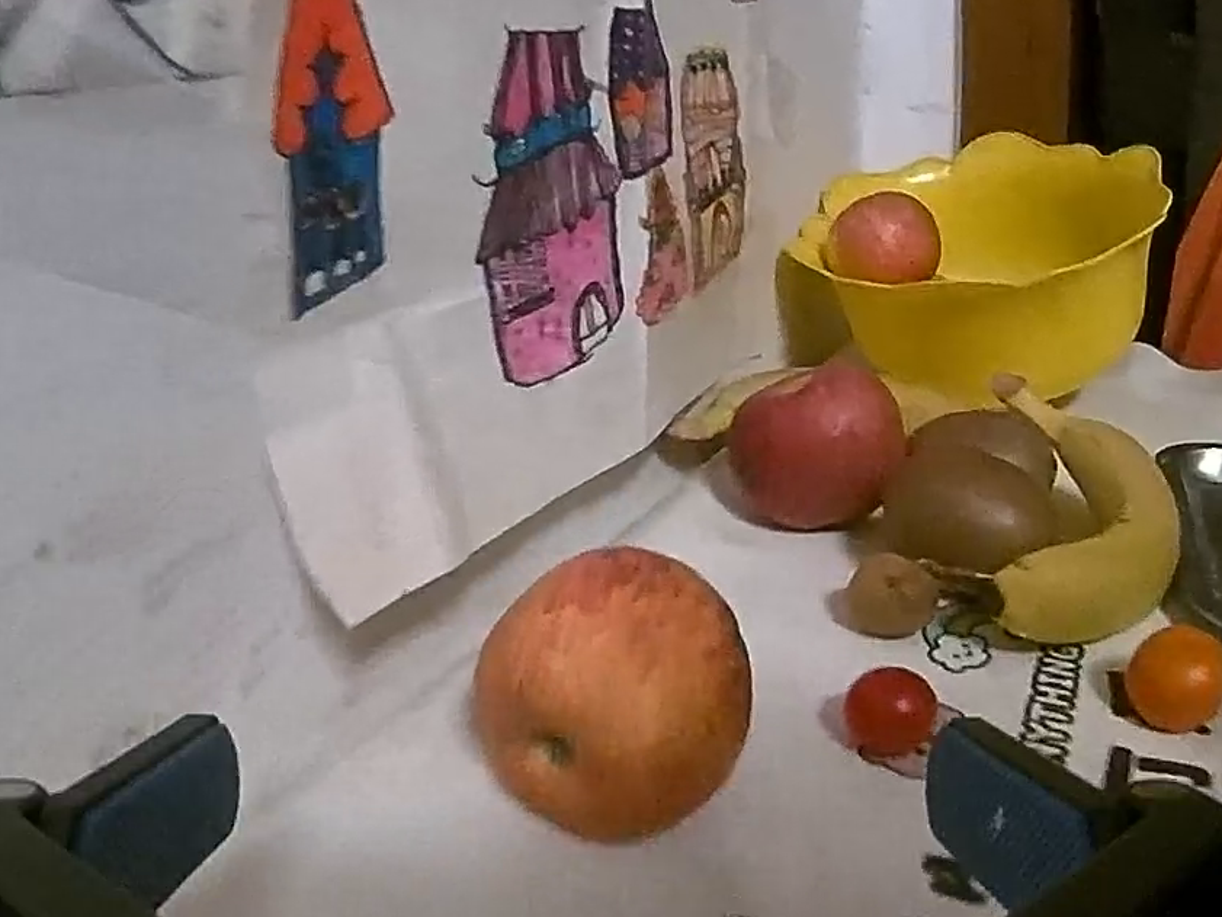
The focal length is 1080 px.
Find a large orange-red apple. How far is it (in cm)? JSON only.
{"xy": [613, 693], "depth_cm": 22.7}
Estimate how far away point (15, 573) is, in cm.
18.6
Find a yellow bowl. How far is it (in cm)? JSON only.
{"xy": [1010, 287], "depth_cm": 46.8}
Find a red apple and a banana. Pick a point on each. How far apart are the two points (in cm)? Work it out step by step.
Red apple: at (814, 446), depth ≈ 39.3 cm
Banana: at (1097, 563), depth ≈ 32.3 cm
Difference across the image ≈ 9.1 cm
Depth difference = 39.3 - 32.3 = 7.0 cm
Total distance = sqrt(difference across the image^2 + depth difference^2) = sqrt(9.1^2 + 7.0^2) = 11.5 cm
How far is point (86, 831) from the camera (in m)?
0.096
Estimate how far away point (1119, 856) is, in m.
0.087
